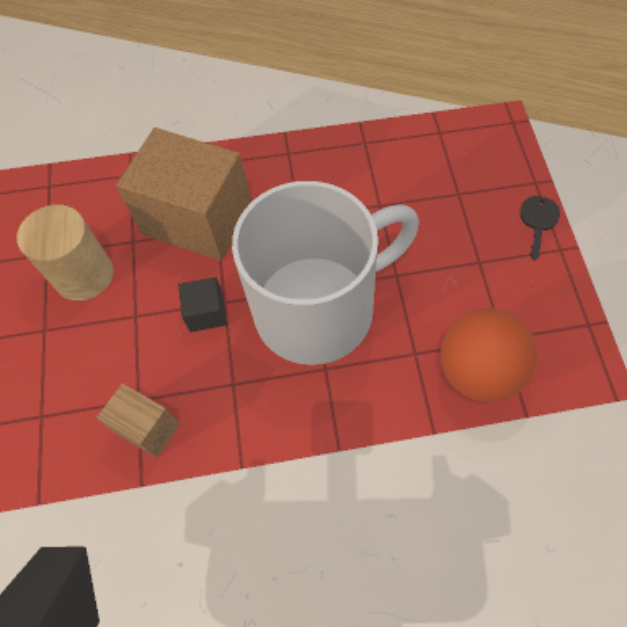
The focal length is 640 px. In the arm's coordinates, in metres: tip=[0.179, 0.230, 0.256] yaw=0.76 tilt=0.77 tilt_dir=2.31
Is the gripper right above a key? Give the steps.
Key: pixel (539, 219)
Spot straight below the gripper: (354, 609)
Offset right in the image ≈ 0.139 m
Offset up in the image ≈ 0.250 m
Image right, in the arm's axes = (cos(yaw), sin(yaw)) = (cos(0.76), sin(0.76)) = (0.725, 0.689)
Image up, in the arm's axes = (-sin(yaw), cos(yaw)) = (-0.689, 0.725)
Move = offset right × image right + offset up × image up = 0.139 × (0.725, 0.689) + 0.250 × (-0.689, 0.725) = (-0.071, 0.277) m
New position = tip + move = (0.179, 0.230) + (-0.071, 0.277) = (0.108, 0.507) m
Distance to move = √((-0.071)² + 0.277²) = 0.286 m
Lined up (within 0.02 m)? 0.286 ≥ 0.02, so no
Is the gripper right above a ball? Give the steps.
Ball: pixel (489, 355)
Spot straight below the gripper: (354, 609)
Offset right in the image ≈ 0.077 m
Offset up in the image ≈ 0.126 m
Image right, in the arm's axes = (cos(yaw), sin(yaw)) = (cos(0.76), sin(0.76)) = (0.725, 0.689)
Image up, in the arm's axes = (-sin(yaw), cos(yaw)) = (-0.689, 0.725)
Move = offset right × image right + offset up × image up = 0.077 × (0.725, 0.689) + 0.126 × (-0.689, 0.725) = (-0.031, 0.144) m
New position = tip + move = (0.179, 0.230) + (-0.031, 0.144) = (0.148, 0.374) m
Distance to move = √((-0.031)² + 0.144²) = 0.147 m
Lined up (within 0.02 m)? 0.147 ≥ 0.02, so no
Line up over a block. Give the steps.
Block: pixel (139, 420)
Spot straight below the gripper: (354, 609)
Offset right in the image ≈ -0.119 m
Offset up in the image ≈ 0.099 m
Image right, in the arm's axes = (cos(yaw), sin(yaw)) = (cos(0.76), sin(0.76)) = (0.725, 0.689)
Image up, in the arm's axes = (-sin(yaw), cos(yaw)) = (-0.689, 0.725)
Move = offset right × image right + offset up × image up = -0.119 × (0.725, 0.689) + 0.099 × (-0.689, 0.725) = (-0.154, -0.010) m
New position = tip + move = (0.179, 0.230) + (-0.154, -0.010) = (0.025, 0.220) m
Distance to move = √((-0.154)² + (-0.010)²) = 0.154 m
Lined up to begin with (within 0.02 m)? 0.154 ≥ 0.02, so no
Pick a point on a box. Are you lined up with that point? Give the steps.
Box: pixel (185, 191)
Spot straight below the gripper: (354, 609)
Offset right in the image ≈ -0.101 m
Offset up in the image ≈ 0.238 m
Image right, in the arm's axes = (cos(yaw), sin(yaw)) = (cos(0.76), sin(0.76)) = (0.725, 0.689)
Image up, in the arm's axes = (-sin(yaw), cos(yaw)) = (-0.689, 0.725)
Move = offset right × image right + offset up × image up = -0.101 × (0.725, 0.689) + 0.238 × (-0.689, 0.725) = (-0.237, 0.103) m
New position = tip + move = (0.179, 0.230) + (-0.237, 0.103) = (-0.058, 0.333) m
Distance to move = √((-0.237)² + 0.103²) = 0.258 m
Lined up (within 0.02 m)? 0.258 ≥ 0.02, so no
